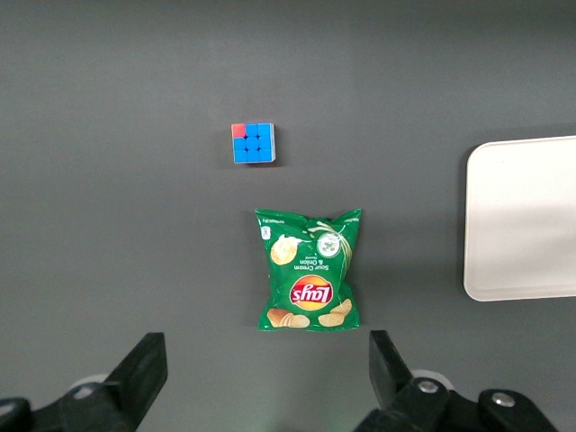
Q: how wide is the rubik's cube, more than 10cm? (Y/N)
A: N
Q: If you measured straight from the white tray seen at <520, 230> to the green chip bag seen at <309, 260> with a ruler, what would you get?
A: It's about 34.9cm.
